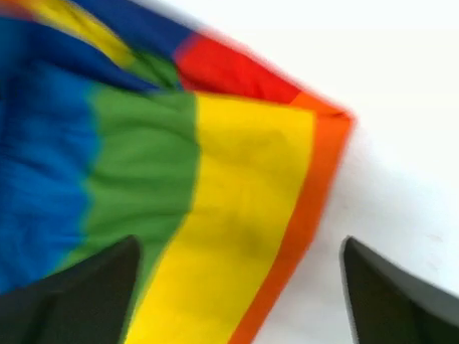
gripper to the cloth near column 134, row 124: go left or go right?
Left.
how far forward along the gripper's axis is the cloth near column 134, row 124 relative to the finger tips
4.8 in.
